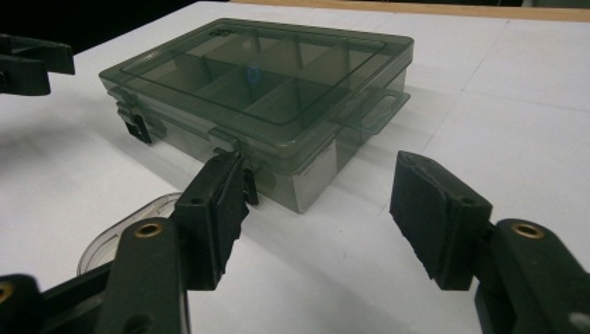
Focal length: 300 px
depth at the box @ (258, 77): 0.211 meters
the spot at pixel (579, 93)–the spot at pixel (60, 113) distance: 0.437 meters
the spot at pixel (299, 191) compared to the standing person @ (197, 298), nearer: no standing person visible
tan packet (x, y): not in view
Distance (the spot at pixel (541, 216), the spot at pixel (395, 134)): 0.089 meters
